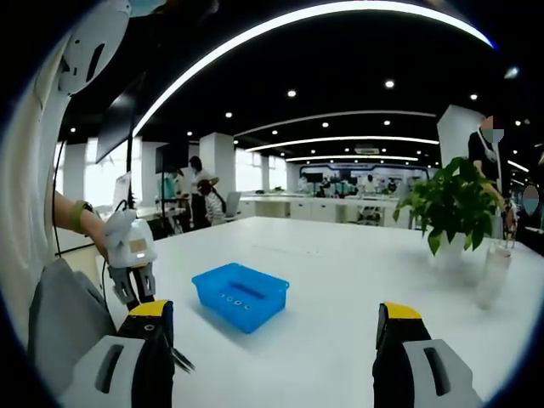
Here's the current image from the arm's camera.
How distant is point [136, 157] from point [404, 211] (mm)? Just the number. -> 5405
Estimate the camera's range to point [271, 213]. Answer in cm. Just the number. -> 375.6
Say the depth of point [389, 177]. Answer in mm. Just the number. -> 4335
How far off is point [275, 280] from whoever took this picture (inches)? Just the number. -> 13.3
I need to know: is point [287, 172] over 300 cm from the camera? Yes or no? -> Yes.
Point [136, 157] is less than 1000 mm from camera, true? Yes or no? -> No.
